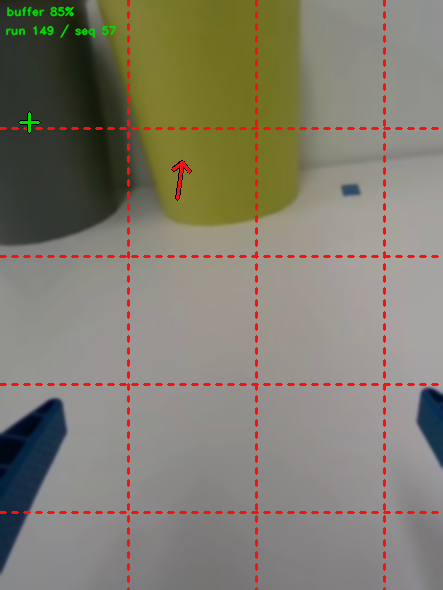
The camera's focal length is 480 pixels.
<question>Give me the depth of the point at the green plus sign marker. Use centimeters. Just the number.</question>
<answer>45.8</answer>
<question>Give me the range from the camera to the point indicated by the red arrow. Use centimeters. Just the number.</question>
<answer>46.0</answer>
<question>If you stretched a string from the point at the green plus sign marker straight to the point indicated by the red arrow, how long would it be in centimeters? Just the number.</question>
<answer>15.1</answer>
